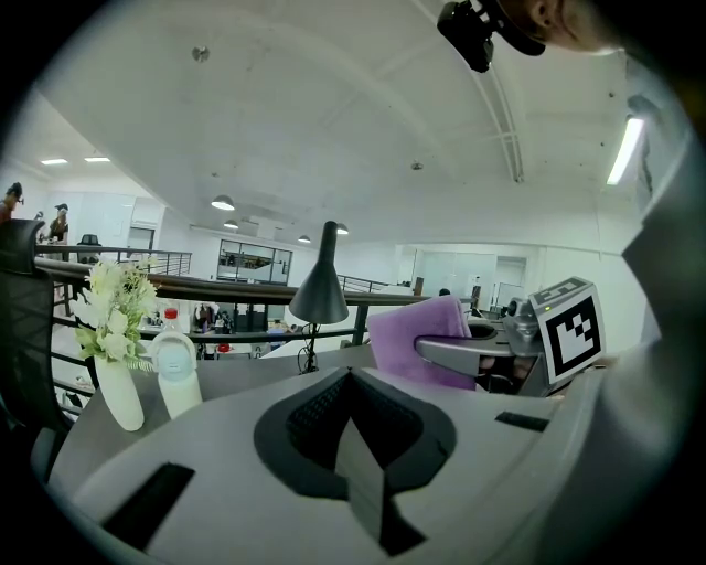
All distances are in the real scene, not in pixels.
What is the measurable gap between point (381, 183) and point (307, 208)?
9.053 feet

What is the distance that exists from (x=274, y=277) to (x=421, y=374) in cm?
743.6

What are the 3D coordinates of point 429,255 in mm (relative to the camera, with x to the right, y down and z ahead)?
(2737, -852, 5515)

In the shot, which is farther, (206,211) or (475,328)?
(206,211)

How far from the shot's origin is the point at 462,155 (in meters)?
2.33

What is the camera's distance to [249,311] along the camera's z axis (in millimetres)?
6766

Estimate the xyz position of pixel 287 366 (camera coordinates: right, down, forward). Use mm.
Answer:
(-241, 326, 553)

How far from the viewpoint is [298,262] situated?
7.00 m

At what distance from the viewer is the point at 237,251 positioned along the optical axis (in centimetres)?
614.0

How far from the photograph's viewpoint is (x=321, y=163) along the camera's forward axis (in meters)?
3.25

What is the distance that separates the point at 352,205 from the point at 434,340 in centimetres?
548.0

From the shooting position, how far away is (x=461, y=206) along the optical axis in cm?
313.4

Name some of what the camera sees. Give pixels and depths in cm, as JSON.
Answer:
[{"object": "cloth", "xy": [399, 330], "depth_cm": 20.5}, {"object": "lamp", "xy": [321, 289], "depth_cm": 37.9}]

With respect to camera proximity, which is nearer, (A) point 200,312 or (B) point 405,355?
(B) point 405,355

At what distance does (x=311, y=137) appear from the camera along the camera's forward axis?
8.117 ft

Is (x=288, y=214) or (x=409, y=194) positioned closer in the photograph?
(x=409, y=194)

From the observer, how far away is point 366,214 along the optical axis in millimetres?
5268

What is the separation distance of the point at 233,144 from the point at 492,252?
272.10 inches
